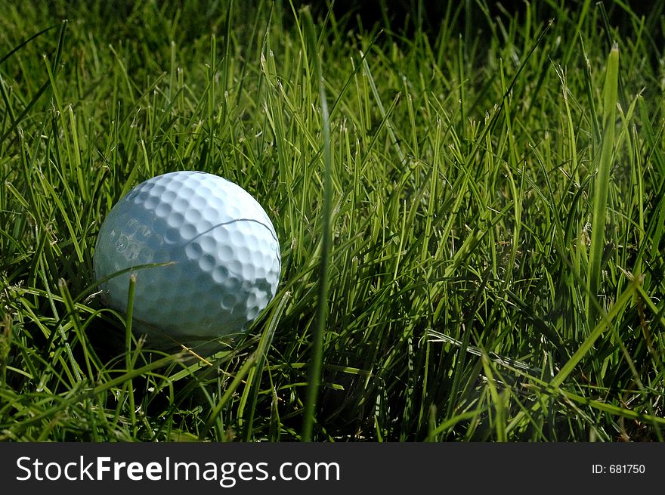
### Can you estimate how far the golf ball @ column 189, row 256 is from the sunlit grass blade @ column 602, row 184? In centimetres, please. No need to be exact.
9 cm.

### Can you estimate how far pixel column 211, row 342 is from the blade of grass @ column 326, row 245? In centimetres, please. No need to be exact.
7 cm.

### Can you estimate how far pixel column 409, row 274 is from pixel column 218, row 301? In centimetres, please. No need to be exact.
5 cm.

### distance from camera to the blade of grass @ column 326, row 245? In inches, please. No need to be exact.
7 in.

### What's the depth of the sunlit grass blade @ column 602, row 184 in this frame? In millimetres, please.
229 mm.

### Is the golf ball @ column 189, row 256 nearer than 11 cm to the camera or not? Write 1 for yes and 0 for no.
0

